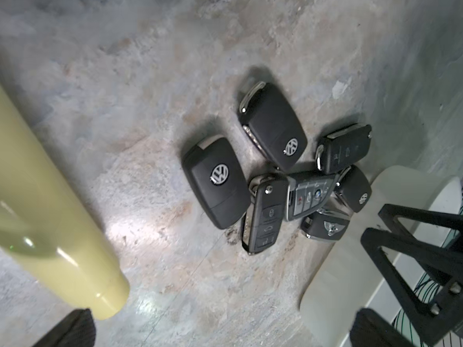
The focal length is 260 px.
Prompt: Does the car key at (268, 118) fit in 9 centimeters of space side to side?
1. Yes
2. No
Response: 1.

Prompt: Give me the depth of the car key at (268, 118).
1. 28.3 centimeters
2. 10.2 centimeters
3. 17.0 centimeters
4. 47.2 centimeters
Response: 3.

